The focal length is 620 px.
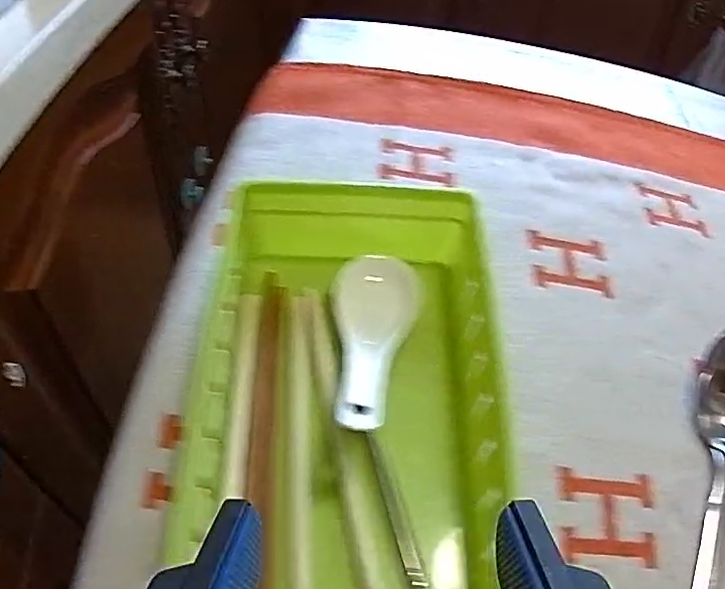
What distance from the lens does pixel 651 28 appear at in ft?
2.891

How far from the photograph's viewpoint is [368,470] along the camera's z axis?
0.248 meters

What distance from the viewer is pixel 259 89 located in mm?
440

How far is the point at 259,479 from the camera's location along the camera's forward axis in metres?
0.240

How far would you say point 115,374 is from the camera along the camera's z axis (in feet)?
1.736

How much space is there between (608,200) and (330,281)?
19.6 centimetres

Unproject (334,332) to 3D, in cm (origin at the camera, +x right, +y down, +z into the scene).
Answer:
(-1.3, 1.8, 29.2)

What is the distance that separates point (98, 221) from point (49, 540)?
0.829ft

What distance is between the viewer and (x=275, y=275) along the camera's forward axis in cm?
31.1

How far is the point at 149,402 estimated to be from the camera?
265mm

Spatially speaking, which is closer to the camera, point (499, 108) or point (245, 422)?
point (245, 422)

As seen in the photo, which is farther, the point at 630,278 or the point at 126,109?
the point at 126,109

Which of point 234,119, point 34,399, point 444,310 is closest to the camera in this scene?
point 444,310

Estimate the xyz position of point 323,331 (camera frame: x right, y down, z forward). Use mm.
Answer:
(-18, 17, 287)

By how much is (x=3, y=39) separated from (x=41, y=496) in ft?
1.020

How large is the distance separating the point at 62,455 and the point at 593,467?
1.229ft

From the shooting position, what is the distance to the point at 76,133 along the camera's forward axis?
0.414 m

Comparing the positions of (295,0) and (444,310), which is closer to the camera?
(444,310)

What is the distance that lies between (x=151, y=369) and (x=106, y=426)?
0.911 ft

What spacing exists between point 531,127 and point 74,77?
1.065 ft

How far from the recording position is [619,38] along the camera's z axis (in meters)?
0.904

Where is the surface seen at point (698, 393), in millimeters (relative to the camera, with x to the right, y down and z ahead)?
(174, 48, 284)

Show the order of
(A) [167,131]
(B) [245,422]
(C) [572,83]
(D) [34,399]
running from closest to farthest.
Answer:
(B) [245,422] < (D) [34,399] < (C) [572,83] < (A) [167,131]
